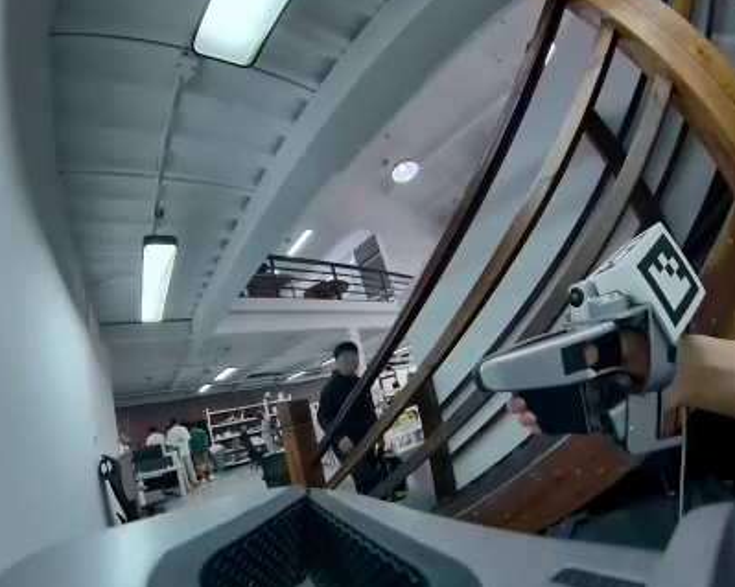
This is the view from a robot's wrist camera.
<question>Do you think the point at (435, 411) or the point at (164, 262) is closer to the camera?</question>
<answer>point at (164, 262)</answer>
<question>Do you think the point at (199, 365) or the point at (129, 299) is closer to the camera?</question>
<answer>point at (129, 299)</answer>
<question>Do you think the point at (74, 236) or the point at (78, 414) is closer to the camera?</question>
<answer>point at (78, 414)</answer>
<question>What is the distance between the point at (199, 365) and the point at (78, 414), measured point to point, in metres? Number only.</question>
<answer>3.97</answer>
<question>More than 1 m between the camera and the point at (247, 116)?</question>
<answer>yes</answer>
